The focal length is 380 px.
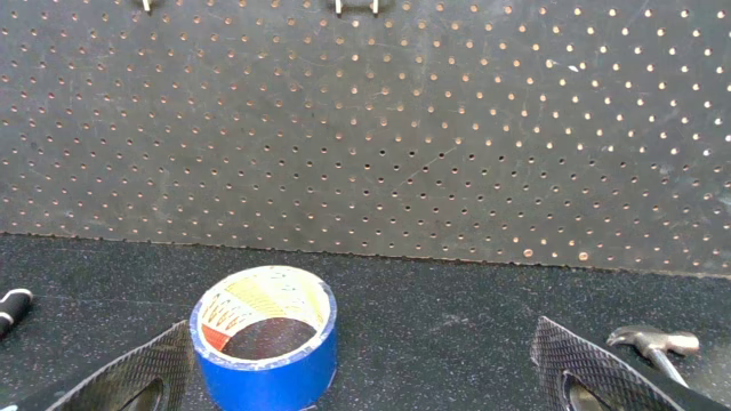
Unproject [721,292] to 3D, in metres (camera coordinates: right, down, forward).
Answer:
(0.316, 0.074, 0.328)

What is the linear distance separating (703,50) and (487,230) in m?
0.206

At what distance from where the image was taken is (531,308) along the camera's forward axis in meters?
0.310

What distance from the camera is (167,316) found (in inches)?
11.71

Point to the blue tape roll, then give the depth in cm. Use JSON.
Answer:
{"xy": [265, 335], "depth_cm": 28.4}

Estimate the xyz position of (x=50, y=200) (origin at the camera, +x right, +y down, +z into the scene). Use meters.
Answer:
(-0.311, -0.009, 0.369)

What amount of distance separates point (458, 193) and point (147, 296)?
0.926 feet

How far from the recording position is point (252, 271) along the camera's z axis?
0.266 m

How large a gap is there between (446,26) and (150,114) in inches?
10.26

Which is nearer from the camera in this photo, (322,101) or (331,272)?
(322,101)

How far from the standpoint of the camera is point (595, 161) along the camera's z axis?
1.026 ft

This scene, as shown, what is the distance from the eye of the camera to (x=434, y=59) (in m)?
0.293

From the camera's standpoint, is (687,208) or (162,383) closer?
(162,383)

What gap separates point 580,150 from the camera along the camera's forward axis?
31.0cm

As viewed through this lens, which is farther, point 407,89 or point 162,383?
point 407,89

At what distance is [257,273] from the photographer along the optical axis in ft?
0.873

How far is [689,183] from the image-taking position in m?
0.313

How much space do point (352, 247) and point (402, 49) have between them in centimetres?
18.1
